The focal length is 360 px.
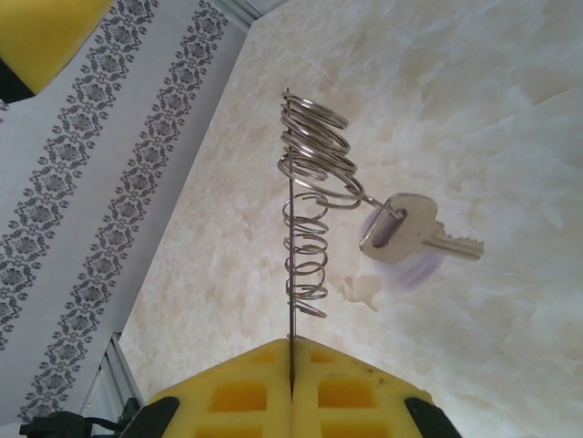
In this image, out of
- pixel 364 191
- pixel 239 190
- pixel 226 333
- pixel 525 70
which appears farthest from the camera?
pixel 239 190

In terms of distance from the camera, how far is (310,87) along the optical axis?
18.89 inches

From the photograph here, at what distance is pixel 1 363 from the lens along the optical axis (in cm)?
62.7

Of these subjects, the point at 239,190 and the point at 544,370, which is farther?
the point at 239,190

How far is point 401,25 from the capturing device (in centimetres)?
38.0

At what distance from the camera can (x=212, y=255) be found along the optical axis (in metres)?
0.523

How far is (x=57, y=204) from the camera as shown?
64.1 cm

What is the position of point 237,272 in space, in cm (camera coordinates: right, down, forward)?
(-6.9, 6.3, 45.6)

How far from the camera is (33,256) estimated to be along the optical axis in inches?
24.83

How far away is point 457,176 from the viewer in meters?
0.270

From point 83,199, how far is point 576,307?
72.5 cm

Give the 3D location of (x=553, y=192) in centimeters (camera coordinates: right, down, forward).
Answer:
(16.0, -1.8, 21.7)

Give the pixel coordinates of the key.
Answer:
(401, 232)

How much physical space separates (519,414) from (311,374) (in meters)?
0.185

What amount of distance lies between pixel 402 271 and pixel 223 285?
0.263m

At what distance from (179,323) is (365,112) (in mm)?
387

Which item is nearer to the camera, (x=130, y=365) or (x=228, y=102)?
(x=130, y=365)

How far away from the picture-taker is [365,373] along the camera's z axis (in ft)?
0.237
